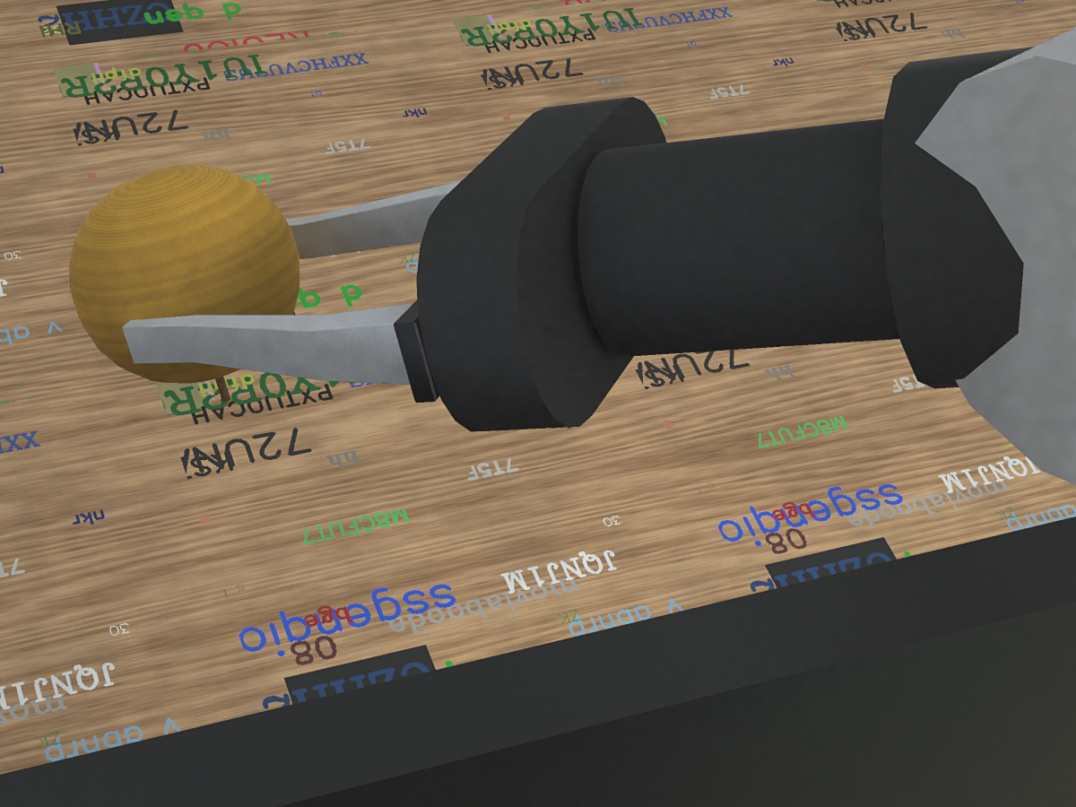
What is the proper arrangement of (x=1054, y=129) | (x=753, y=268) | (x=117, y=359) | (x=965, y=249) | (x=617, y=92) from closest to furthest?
(x=1054, y=129)
(x=965, y=249)
(x=753, y=268)
(x=117, y=359)
(x=617, y=92)

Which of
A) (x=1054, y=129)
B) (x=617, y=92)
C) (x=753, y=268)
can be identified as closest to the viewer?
(x=1054, y=129)

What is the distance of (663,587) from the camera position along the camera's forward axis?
1.48m

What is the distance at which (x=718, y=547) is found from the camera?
151.3 cm

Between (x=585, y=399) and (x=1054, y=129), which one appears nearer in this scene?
(x=1054, y=129)

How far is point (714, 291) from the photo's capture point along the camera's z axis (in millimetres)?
456

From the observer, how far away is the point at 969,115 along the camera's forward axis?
16.07 inches

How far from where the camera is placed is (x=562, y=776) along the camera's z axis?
38.5 centimetres

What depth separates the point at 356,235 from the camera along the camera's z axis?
556 millimetres

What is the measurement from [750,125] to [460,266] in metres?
1.44

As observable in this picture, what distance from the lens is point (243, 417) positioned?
153.0 cm

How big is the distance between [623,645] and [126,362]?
0.651ft

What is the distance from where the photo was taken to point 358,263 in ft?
5.44

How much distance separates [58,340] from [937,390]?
28.69 inches

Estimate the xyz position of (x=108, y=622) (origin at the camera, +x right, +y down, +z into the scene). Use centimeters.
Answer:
(-30.6, 15.6, 138.9)

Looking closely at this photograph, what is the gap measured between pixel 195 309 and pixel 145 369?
2.7cm

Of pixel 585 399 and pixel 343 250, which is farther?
pixel 343 250

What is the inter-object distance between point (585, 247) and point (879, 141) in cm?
7.3

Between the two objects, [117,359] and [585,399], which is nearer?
[585,399]

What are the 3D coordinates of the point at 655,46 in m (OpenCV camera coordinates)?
(0.114, -0.350, 1.911)

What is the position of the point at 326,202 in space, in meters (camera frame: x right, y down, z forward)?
(-0.184, -0.175, 1.702)

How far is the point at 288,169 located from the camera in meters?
1.72

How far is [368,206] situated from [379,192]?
1175mm
